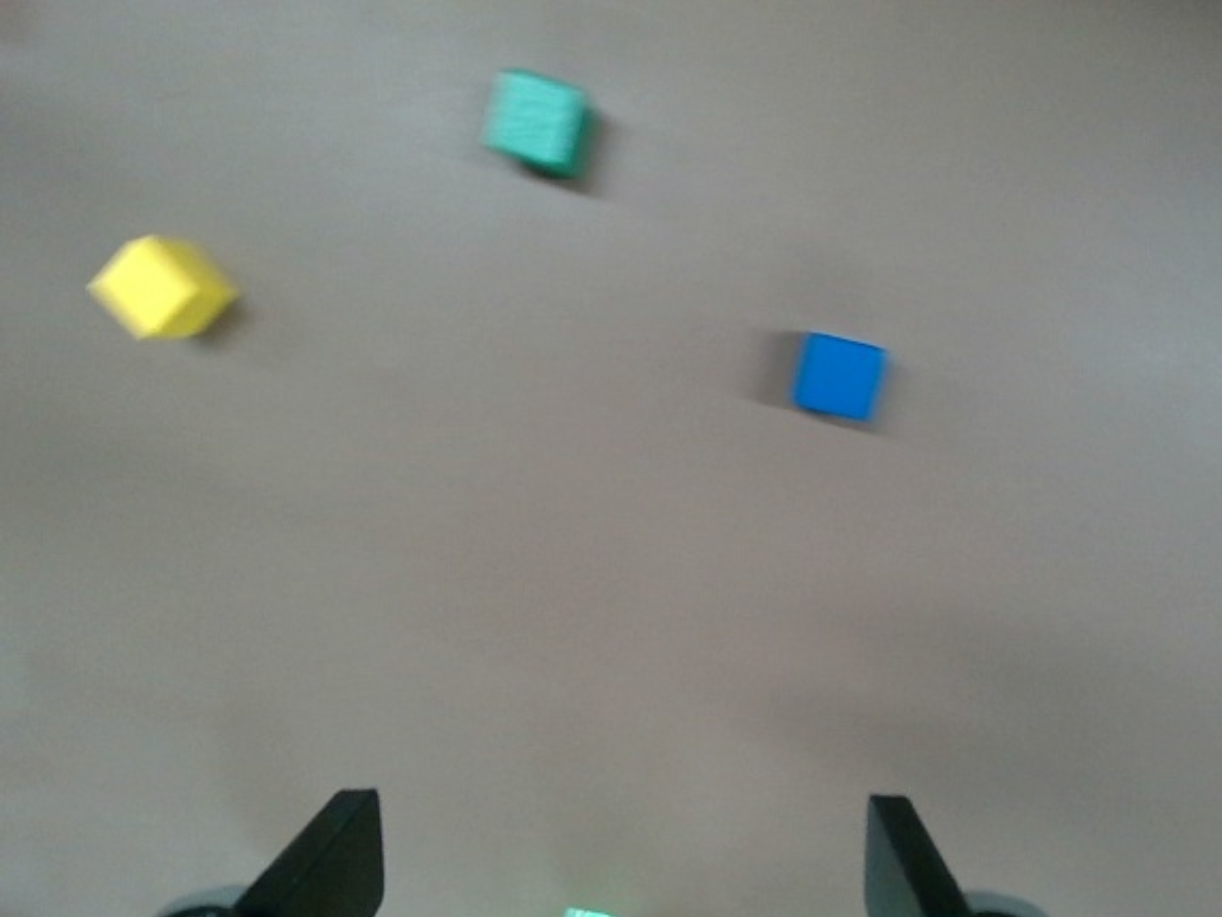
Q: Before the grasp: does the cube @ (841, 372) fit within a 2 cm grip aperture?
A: Nope
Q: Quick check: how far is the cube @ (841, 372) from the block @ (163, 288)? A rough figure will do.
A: 47 cm
